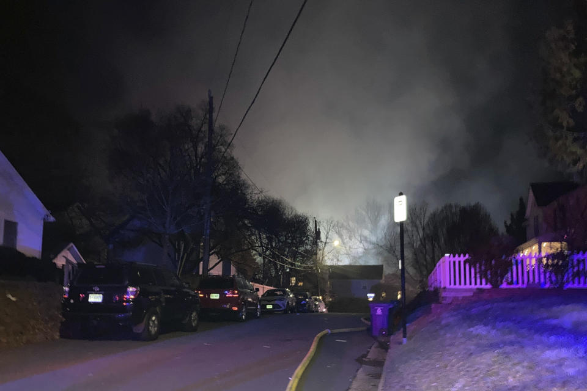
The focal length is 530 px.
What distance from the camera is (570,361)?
6.19m

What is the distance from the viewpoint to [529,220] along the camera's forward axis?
123 ft

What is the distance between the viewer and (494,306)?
11227 mm

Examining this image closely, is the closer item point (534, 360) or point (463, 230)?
point (534, 360)

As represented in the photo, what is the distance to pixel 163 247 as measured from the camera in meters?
27.1

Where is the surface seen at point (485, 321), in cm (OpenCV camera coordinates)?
(352, 232, 966)

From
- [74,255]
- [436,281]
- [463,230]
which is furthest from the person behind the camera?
[463,230]

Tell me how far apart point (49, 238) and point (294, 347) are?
21578 millimetres

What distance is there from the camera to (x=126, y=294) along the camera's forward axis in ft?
40.4

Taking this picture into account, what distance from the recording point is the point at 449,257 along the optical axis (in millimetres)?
16000

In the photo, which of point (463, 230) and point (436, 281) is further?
point (463, 230)

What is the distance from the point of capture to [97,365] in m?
9.23

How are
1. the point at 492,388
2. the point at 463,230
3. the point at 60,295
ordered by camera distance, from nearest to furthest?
the point at 492,388
the point at 60,295
the point at 463,230

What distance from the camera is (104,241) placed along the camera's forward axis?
113ft

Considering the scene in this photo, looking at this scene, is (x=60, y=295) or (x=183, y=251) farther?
(x=183, y=251)

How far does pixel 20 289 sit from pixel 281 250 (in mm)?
43149

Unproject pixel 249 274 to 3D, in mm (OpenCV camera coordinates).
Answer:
(-4066, 7364, 48906)

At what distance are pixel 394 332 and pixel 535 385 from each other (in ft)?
30.9

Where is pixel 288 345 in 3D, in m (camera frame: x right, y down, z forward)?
(-0.11, 3.51, 12.30)

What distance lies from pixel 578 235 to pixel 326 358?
31.5ft

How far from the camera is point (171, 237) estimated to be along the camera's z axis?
3647 cm

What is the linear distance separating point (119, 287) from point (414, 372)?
293 inches

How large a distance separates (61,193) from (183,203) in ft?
20.8
